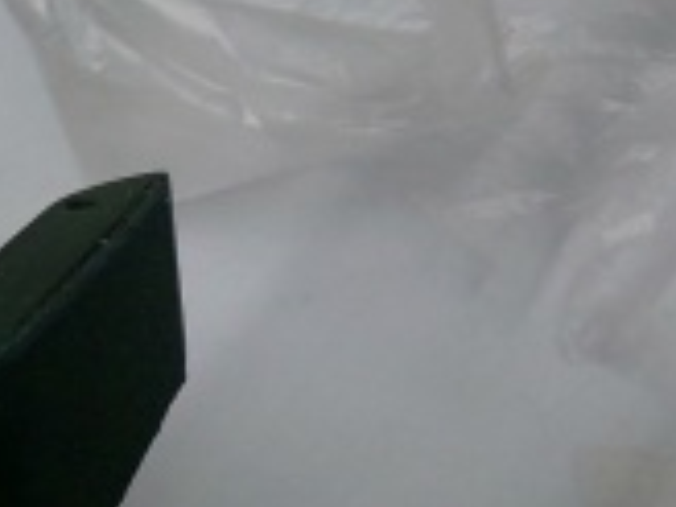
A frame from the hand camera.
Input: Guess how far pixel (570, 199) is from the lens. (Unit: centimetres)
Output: 20.2 centimetres
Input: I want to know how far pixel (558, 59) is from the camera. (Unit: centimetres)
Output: 22.2 centimetres
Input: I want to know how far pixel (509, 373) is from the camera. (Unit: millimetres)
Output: 188 millimetres
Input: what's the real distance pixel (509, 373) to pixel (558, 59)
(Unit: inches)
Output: 3.3 inches
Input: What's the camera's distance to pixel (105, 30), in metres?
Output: 0.257 metres
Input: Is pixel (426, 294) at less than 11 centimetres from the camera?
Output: No
